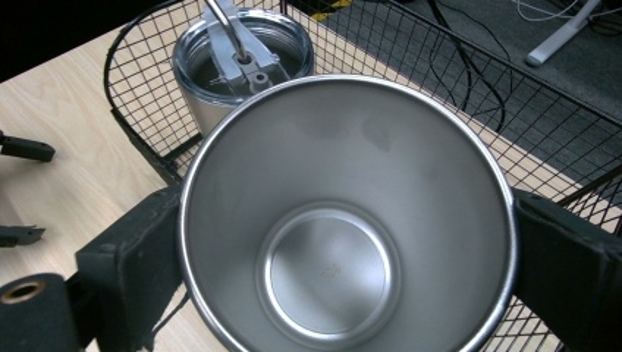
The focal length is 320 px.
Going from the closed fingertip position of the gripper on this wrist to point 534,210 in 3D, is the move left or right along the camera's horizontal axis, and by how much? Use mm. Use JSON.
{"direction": "right", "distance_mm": 43}

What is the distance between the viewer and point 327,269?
118 millimetres

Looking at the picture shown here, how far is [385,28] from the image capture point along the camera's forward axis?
1.486 meters

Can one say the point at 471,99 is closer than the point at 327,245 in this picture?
No

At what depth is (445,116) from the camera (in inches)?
3.51

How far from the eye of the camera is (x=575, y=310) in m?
0.063

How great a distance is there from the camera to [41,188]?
0.338 metres

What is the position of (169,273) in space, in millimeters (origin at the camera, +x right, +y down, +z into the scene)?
(-34, 23, 76)

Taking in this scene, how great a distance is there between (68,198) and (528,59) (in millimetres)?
1716

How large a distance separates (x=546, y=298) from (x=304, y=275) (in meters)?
0.072

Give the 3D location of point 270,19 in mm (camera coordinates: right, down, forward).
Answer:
(-27, -105, 214)

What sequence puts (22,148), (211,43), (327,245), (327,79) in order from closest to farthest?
(327,79), (327,245), (211,43), (22,148)

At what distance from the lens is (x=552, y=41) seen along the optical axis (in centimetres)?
145.4

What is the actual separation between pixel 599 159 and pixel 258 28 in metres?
1.395

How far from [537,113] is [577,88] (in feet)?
0.932

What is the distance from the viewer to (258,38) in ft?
0.718

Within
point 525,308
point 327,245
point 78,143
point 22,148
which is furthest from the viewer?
point 78,143

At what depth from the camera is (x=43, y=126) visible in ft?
1.238

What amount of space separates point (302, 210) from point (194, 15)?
1.599ft

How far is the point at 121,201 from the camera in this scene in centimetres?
33.3

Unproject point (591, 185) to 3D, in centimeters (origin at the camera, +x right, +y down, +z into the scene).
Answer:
(20.4, 0.7, 22.9)

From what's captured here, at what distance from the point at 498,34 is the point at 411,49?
0.475 metres

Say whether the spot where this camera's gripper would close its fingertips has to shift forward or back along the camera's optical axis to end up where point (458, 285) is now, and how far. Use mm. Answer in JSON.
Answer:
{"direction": "back", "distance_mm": 24}

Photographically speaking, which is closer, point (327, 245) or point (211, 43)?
point (327, 245)

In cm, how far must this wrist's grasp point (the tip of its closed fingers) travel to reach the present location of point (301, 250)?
2.7

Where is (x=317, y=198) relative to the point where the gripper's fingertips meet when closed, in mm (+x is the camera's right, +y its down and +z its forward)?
(-6, 2, 12)

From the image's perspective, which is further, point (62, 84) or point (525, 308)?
point (62, 84)
